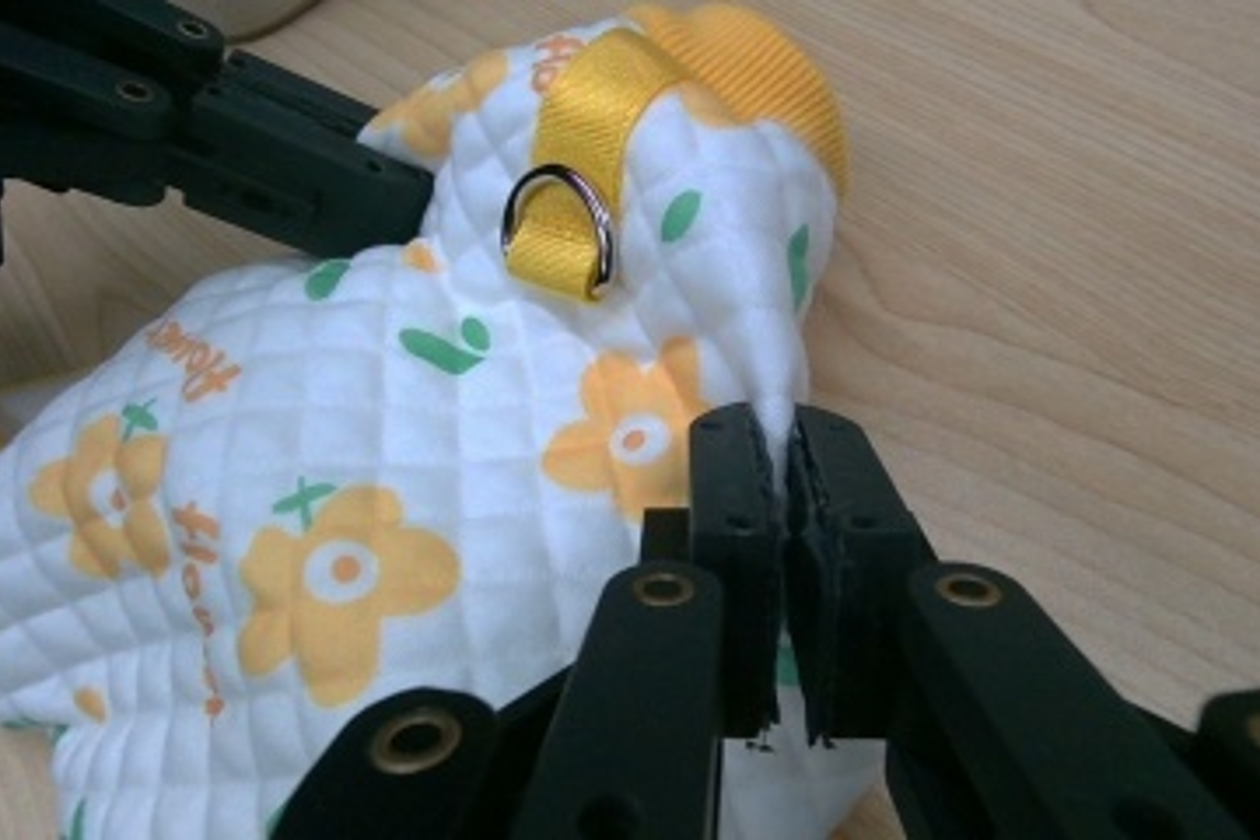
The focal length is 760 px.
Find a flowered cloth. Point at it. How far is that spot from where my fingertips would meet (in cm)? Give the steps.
Where the fingertips would meet: pixel (762, 463), depth ≈ 11.2 cm
Flowered cloth: pixel (302, 519), depth ≈ 10.3 cm
Ahead = object depth − fingertip depth = 10.3 − 11.2 = -0.9 cm
Right of the fingertips ≈ -6.3 cm
Down from the fingertips ≈ 0.7 cm
Total distance = √(ahead² + right² + down²) = √((-0.9)² + (-6.3)² + 0.7²) = 6.4 cm
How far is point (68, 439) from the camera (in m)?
0.128
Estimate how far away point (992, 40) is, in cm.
19.9
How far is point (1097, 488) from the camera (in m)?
0.137
